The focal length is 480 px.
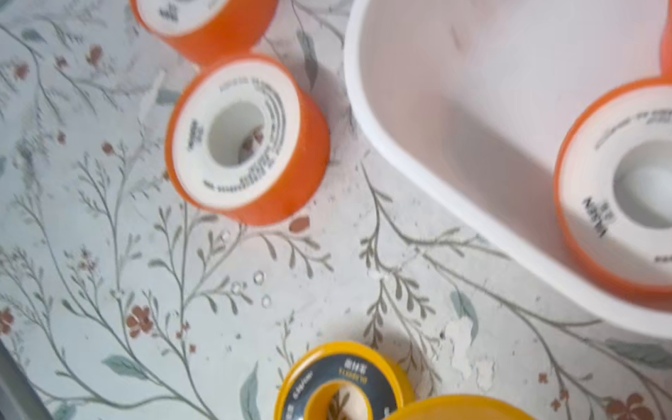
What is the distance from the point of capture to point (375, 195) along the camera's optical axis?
22.6 centimetres

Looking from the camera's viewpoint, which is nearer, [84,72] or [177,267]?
[177,267]

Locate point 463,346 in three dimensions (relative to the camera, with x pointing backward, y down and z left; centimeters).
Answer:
(-18.7, 5.2, -5.2)

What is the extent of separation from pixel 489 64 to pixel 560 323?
0.112 meters

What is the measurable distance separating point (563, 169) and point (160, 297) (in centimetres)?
20.6

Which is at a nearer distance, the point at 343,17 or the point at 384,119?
the point at 384,119

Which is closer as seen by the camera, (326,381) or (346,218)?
(326,381)

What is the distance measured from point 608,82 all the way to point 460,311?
4.28 inches

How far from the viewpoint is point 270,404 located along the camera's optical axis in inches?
8.73

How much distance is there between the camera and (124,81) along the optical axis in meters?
0.324

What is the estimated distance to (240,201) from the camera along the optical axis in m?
0.230

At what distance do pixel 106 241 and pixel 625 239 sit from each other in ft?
0.865

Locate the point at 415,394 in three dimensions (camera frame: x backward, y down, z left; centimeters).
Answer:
(-19.1, 7.2, -3.3)

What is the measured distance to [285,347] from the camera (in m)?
0.226

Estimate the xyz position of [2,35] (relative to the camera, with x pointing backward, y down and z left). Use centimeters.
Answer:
(-38.8, -10.0, 20.5)

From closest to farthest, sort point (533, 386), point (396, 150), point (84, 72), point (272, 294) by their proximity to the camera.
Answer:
1. point (396, 150)
2. point (533, 386)
3. point (272, 294)
4. point (84, 72)

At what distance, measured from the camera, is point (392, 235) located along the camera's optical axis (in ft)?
0.711

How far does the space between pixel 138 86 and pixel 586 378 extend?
0.923 feet

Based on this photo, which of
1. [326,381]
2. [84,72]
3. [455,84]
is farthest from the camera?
[84,72]

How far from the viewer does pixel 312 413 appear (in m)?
0.194

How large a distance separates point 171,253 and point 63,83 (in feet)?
0.453

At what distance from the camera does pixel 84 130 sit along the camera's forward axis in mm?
328

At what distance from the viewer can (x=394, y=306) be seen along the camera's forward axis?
0.207m
